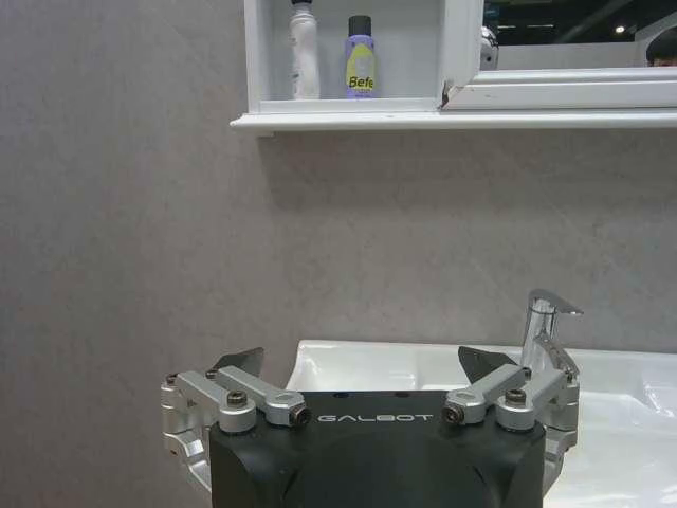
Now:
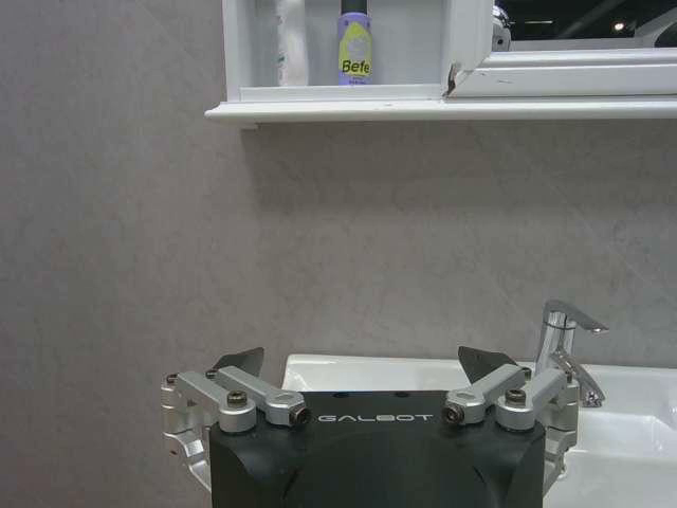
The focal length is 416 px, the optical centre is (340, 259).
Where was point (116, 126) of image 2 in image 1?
[146, 133]
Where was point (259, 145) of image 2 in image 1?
[274, 151]
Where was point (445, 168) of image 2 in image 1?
[441, 171]
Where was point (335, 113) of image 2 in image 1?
[344, 124]
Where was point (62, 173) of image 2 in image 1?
[96, 175]
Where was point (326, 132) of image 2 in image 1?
[334, 139]
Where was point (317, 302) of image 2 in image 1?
[326, 292]
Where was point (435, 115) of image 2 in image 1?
[431, 125]
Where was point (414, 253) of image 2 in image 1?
[413, 248]
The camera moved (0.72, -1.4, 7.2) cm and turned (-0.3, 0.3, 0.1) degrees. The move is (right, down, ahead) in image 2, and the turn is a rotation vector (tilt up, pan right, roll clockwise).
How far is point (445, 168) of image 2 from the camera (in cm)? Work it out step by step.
Same point in image 1: (441, 171)
Lens distortion: small
Without the rotation = (441, 171) rotated by (0.3, -0.3, -0.1) degrees = (439, 169)
Parallax in x = 439 - 445 = -6 px, too small to triangulate
Estimated depth ≈ 61.5 cm
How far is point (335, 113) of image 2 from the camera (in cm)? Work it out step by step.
Same point in image 1: (344, 124)
Lens distortion: small
Without the rotation = (344, 124) rotated by (0.3, -0.3, -0.1) degrees = (342, 122)
Parallax in y = 122 - 113 = 9 px, too small to triangulate
Estimated depth ≈ 49.1 cm
